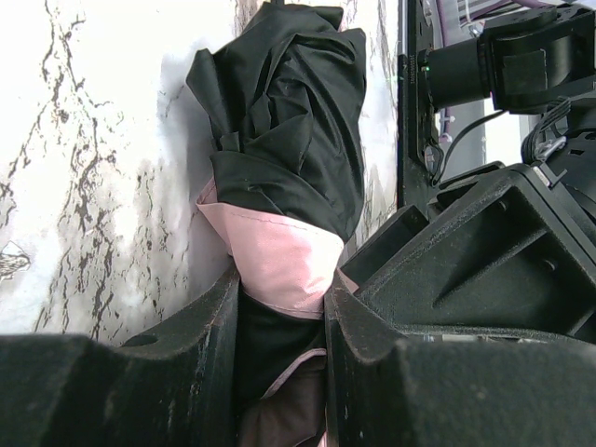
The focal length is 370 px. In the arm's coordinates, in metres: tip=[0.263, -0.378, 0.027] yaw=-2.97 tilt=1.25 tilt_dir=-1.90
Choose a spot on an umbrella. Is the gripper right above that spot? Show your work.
Umbrella: pixel (280, 252)
Spot straight below the gripper: (249, 273)
Gap right in the picture ≈ -0.031 m, ignoring height (the point only appears right of the landing spot because of the viewpoint)
Gap up in the picture ≈ 0.006 m
Picture right, in the arm's axes = (cos(yaw), sin(yaw)) = (cos(-2.97), sin(-2.97)) = (-0.985, -0.171)
Picture up, in the arm's axes = (-sin(yaw), cos(yaw)) = (0.171, -0.985)
Move = gap right × picture right + gap up × picture up = -0.031 × (-0.985, -0.171) + 0.006 × (0.171, -0.985) = (0.032, -0.001) m
New position = tip + move = (0.263, -0.378) + (0.032, -0.001) = (0.295, -0.379) m
Distance to move = √(0.032² + (-0.001)²) = 0.032 m
Lined up (within 0.02 m)? 0.032 ≥ 0.02, so no
